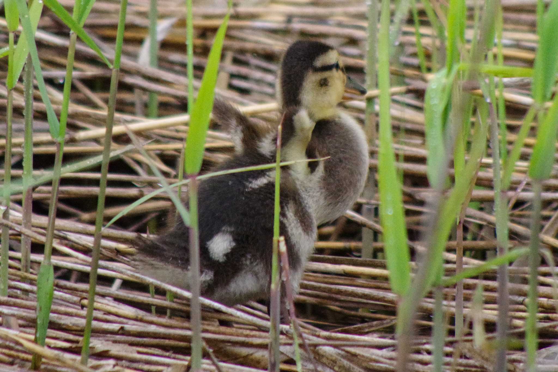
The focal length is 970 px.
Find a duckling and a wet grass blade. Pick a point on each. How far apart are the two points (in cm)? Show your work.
Duckling: pixel (254, 190), depth: about 52.2 cm
Wet grass blade: pixel (204, 105), depth: about 38.2 cm
Offset across the image: about 3.8 cm
Depth offset = 52.2 - 38.2 = 14.0 cm
Distance = sqrt(offset across the image^2 + depth offset^2) = sqrt(3.8^2 + 14.0^2) = 14.5 cm
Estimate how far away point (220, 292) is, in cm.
51.5
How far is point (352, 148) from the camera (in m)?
0.592
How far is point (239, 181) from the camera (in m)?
0.527
